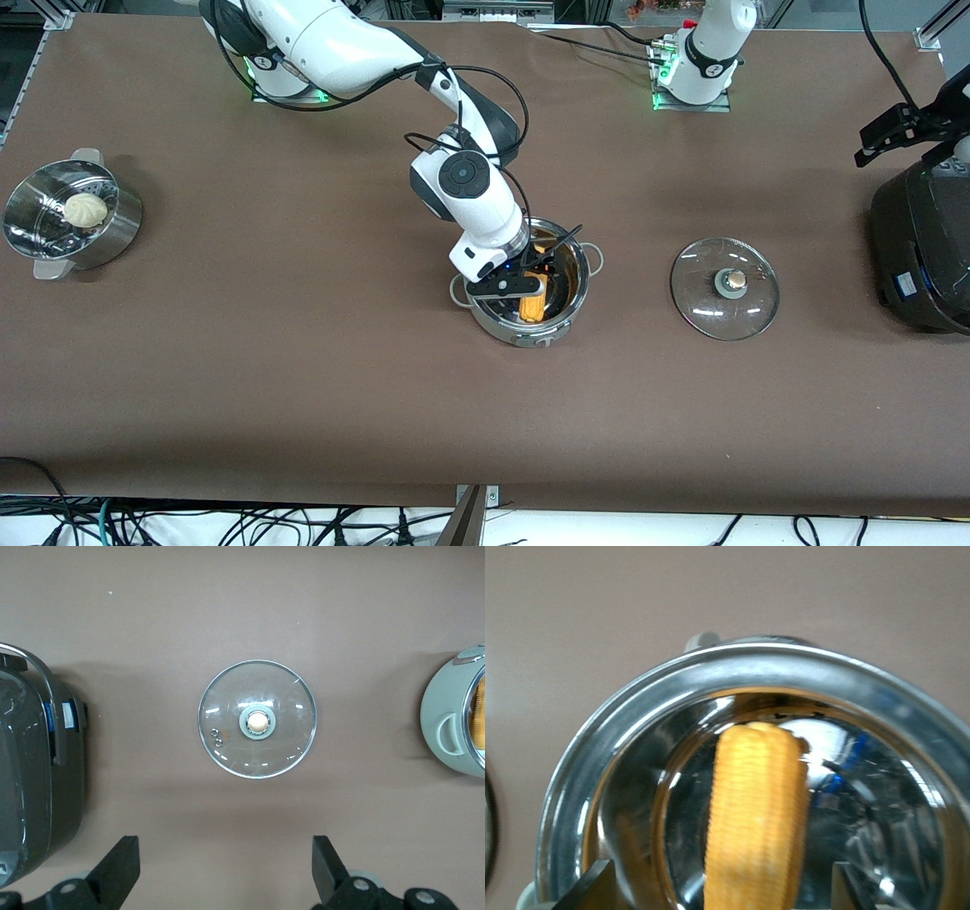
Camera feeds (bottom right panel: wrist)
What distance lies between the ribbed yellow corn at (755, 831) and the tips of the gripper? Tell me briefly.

1.2 inches from the fingertips.

